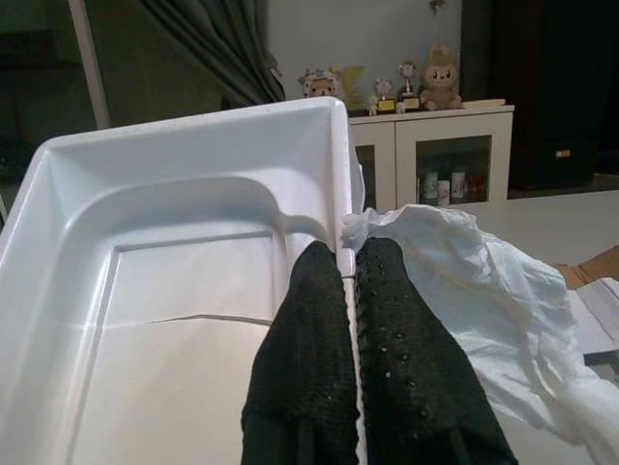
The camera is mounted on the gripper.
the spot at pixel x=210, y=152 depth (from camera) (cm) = 12.6
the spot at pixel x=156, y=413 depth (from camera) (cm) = 11.3
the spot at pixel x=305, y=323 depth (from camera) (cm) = 6.7
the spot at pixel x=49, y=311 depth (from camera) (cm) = 12.3
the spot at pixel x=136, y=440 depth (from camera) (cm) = 11.1
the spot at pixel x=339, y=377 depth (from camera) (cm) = 6.0
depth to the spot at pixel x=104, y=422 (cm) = 11.5
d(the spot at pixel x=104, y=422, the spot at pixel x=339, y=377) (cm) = 9.2
